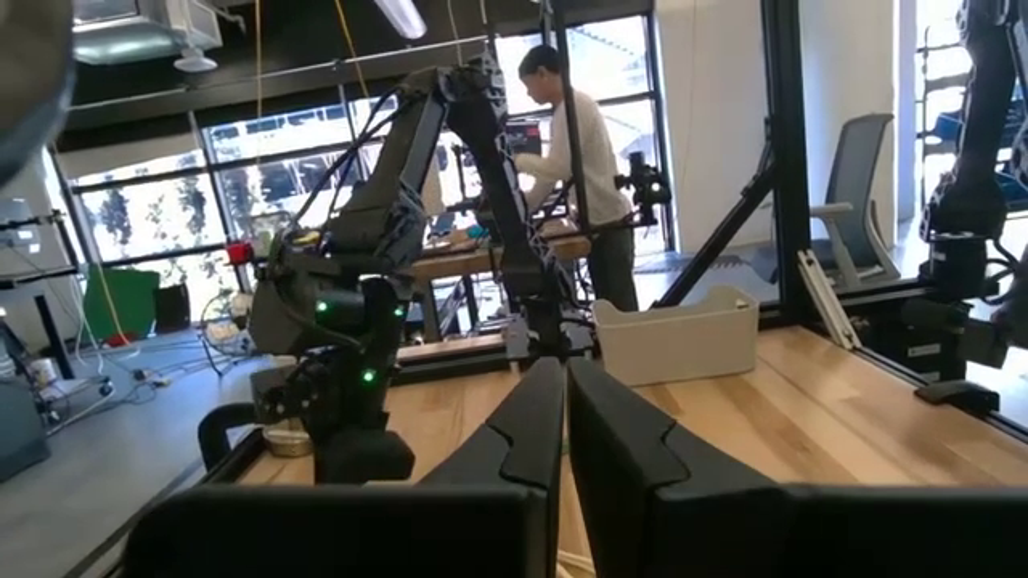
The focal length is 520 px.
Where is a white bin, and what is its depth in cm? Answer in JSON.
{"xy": [677, 344], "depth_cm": 61.8}
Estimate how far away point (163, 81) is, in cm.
416.2
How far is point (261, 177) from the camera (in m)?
4.269
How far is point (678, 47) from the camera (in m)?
3.664
